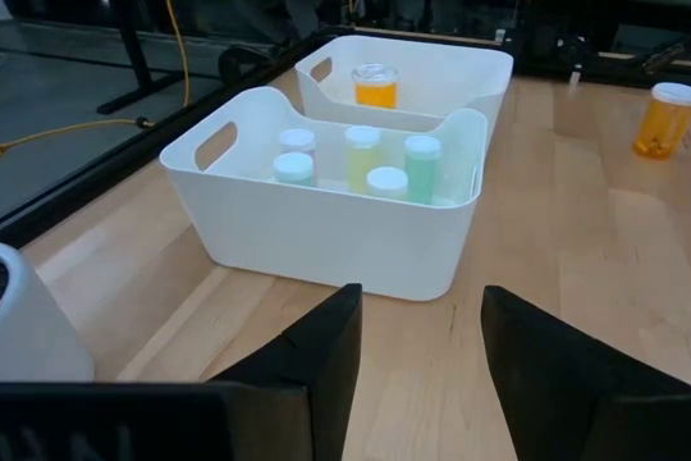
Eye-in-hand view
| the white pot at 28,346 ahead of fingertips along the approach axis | 2 inches. |
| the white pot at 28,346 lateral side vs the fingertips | Left. |
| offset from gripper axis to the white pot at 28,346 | 6 inches to the left, 2 inches down. |
